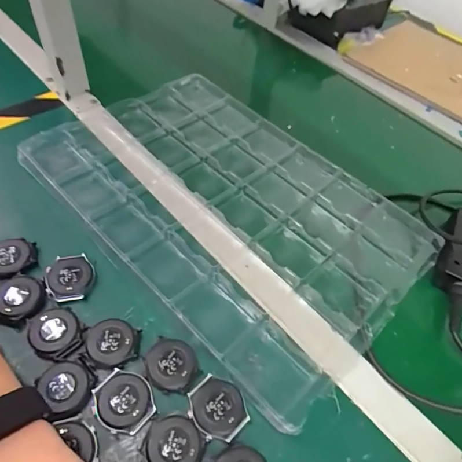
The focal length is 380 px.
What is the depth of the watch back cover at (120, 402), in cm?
31.9
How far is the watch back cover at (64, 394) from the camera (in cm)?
31.5
